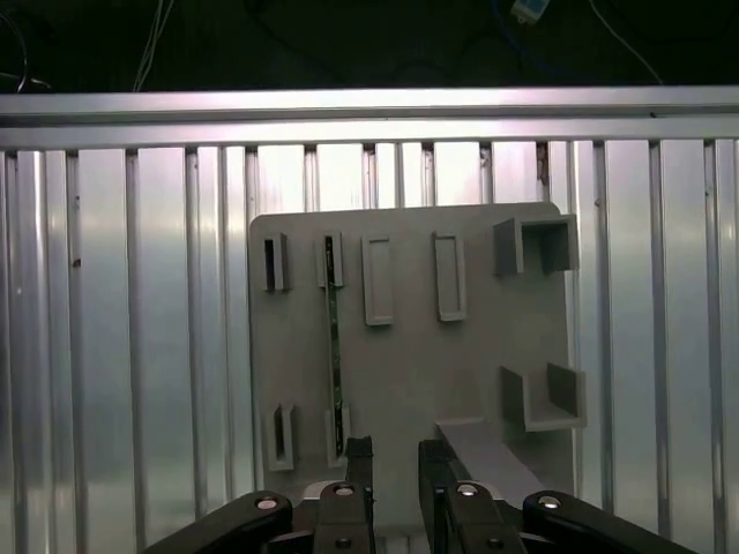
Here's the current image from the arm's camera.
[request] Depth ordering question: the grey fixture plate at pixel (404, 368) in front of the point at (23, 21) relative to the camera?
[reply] Yes
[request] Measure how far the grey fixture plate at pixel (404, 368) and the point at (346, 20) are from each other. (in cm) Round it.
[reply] 111cm
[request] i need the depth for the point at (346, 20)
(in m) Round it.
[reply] 1.14m
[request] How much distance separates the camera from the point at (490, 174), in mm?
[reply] 314mm
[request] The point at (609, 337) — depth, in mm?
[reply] 313mm
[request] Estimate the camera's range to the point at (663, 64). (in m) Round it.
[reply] 1.18m
